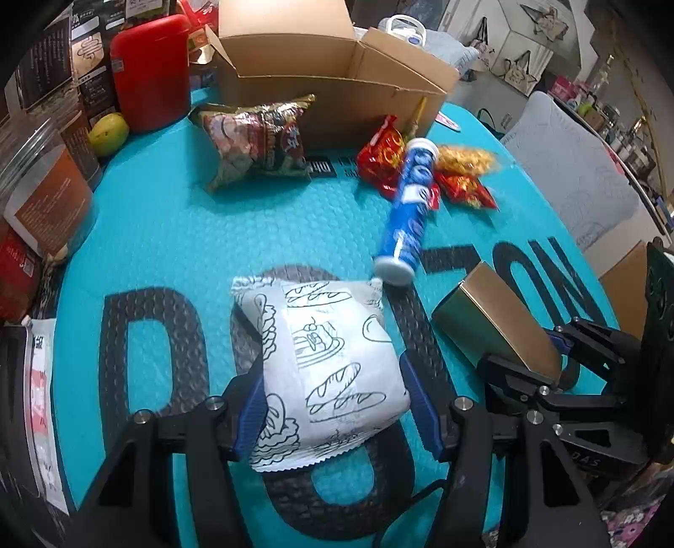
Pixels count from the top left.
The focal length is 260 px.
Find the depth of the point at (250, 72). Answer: approx. 287 mm
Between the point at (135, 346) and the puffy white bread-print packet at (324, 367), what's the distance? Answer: approx. 121 mm
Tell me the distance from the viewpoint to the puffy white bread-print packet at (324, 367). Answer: approx. 94 mm
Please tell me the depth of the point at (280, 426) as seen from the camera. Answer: approx. 84 mm
